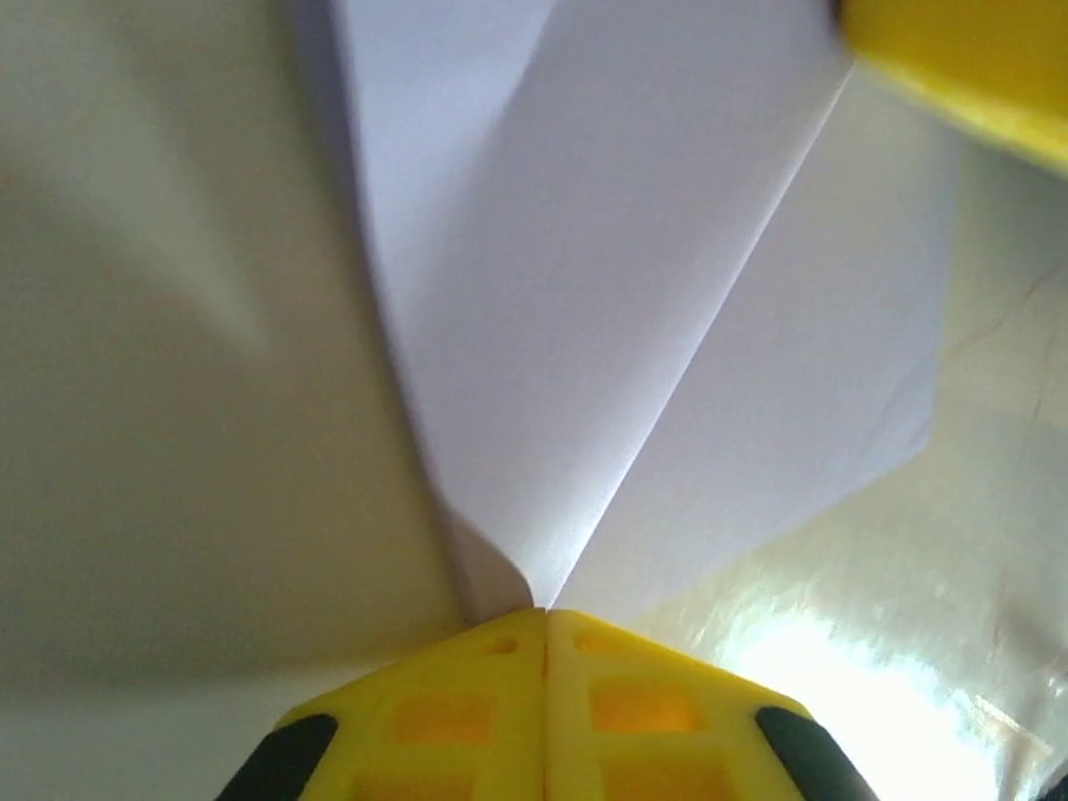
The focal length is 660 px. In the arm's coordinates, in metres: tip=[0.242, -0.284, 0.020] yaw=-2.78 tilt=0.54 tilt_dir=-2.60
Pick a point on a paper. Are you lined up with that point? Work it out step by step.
Paper: pixel (568, 332)
Where the gripper would land: (533, 629)
Offset right in the picture ~ 0.005 m
Offset up in the picture ~ 0.044 m
Picture right, in the arm's axes = (cos(yaw), sin(yaw)) = (cos(-2.78), sin(-2.78)) = (-0.935, -0.354)
Picture up, in the arm's axes = (-sin(yaw), cos(yaw)) = (0.354, -0.935)
Move = offset right * picture right + offset up * picture up = 0.005 * (-0.935, -0.354) + 0.044 * (0.354, -0.935) = (0.011, -0.043) m
Target = tip + move = (0.242, -0.284) + (0.011, -0.043) = (0.253, -0.327) m
Length of the move = sqrt(0.011**2 + (-0.043)**2) = 0.044 m
Lined up (within 0.02 m)? 0.044 >= 0.02, so no
